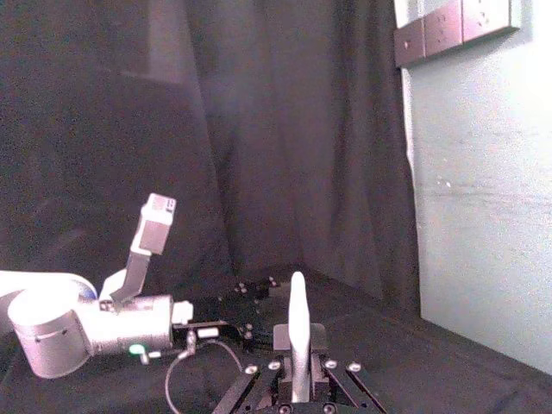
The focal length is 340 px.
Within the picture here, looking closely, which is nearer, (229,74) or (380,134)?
(229,74)

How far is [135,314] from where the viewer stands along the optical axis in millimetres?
351

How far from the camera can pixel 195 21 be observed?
723 millimetres

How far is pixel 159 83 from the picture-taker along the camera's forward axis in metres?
0.72

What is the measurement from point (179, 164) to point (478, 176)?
0.66m

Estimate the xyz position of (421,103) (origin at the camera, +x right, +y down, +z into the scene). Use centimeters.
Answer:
(35.5, -25.5, 82.3)

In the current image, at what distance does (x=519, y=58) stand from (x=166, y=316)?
743mm

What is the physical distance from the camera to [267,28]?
774 mm

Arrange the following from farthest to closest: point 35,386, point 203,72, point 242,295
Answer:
point 203,72, point 35,386, point 242,295

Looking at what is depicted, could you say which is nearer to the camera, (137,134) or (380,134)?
(137,134)

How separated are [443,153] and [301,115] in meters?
0.35

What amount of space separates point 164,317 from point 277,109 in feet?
1.95

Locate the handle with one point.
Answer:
(297, 320)

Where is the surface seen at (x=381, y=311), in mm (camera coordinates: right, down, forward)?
(185, 181, 590)

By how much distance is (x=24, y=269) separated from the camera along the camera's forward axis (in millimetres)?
708

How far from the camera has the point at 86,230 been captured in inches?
28.91

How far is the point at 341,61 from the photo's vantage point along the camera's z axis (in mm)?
825

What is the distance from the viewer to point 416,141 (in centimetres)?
85.6
